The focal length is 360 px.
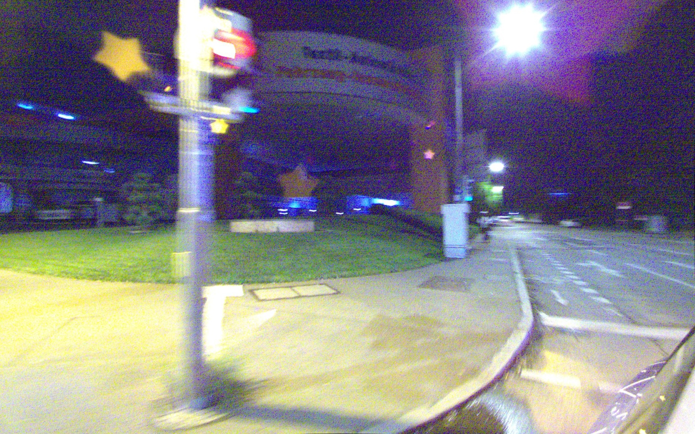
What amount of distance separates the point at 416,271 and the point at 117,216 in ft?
53.1

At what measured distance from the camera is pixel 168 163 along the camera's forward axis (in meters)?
54.0

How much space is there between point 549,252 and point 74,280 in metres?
17.0

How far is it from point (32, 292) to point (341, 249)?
6.77 m

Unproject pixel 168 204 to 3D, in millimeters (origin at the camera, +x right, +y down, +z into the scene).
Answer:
(-25913, -1134, 53355)

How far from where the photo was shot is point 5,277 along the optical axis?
24.2 feet

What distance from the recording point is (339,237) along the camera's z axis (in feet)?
39.0

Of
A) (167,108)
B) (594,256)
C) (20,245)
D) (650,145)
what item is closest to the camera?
(167,108)

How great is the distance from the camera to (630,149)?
4587 centimetres

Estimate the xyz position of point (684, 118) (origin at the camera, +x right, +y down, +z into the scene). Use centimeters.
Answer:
(3304, -883, 3473)

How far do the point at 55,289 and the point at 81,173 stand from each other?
47645 mm

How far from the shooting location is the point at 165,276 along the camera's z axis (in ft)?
24.3

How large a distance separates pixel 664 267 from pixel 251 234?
12569 mm

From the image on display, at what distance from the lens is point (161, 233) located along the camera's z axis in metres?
13.7

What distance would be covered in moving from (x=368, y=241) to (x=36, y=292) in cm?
884

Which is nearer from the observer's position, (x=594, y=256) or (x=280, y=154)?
(x=594, y=256)

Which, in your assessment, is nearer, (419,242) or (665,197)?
(419,242)

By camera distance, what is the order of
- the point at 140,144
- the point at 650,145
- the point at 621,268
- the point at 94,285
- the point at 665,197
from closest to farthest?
the point at 94,285, the point at 621,268, the point at 665,197, the point at 650,145, the point at 140,144

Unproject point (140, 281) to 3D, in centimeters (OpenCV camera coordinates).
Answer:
(-405, 132, 719)

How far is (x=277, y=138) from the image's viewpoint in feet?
147

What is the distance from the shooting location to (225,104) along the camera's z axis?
115 inches

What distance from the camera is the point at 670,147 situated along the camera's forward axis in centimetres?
3388

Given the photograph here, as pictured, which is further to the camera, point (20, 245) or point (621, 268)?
point (20, 245)
